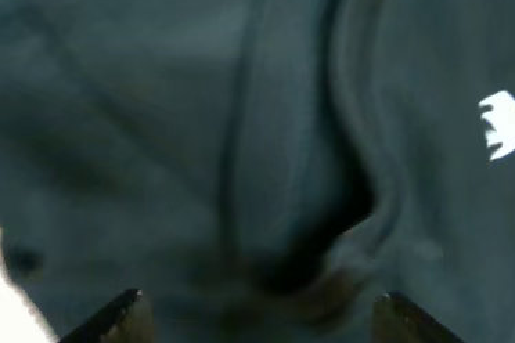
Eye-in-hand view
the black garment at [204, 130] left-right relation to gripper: Left
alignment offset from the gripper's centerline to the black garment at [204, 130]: Left: 0.017 m, up: 0.021 m
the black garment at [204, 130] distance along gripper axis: 0.052 m
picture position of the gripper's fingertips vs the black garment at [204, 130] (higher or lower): Lower
